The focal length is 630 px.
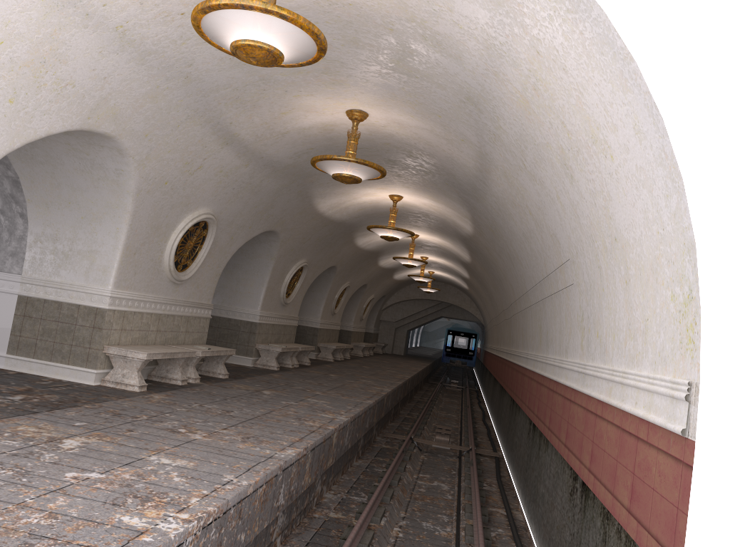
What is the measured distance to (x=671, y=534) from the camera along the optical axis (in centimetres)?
301

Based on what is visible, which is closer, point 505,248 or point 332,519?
point 332,519

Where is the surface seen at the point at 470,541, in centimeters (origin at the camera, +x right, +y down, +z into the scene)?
(121, 308, 725)

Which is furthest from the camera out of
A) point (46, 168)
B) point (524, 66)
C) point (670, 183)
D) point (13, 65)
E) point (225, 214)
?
point (225, 214)

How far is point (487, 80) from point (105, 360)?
5.90m

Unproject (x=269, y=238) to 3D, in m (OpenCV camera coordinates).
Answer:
(-2.00, -0.74, 13.22)

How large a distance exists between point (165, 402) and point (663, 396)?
19.2 ft

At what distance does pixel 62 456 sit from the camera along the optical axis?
456 cm

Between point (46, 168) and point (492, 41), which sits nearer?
point (492, 41)

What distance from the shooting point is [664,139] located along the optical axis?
3.09 meters

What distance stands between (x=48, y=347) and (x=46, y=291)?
2.37 feet

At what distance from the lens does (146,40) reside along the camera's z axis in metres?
5.84

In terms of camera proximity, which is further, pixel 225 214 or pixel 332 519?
pixel 225 214

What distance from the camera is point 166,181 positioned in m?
8.23

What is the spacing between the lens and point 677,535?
115 inches

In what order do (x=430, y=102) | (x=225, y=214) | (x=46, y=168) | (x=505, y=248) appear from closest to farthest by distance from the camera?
(x=430, y=102), (x=46, y=168), (x=225, y=214), (x=505, y=248)

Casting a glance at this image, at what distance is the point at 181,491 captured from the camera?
13.7ft

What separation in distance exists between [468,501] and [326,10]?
6.91 meters

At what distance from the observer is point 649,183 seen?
11.3 ft

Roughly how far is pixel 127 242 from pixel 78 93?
2612mm

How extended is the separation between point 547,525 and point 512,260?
4.89 m

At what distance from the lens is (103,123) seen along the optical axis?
257 inches

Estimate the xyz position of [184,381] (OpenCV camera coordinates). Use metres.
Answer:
(-2.65, 1.59, 9.31)
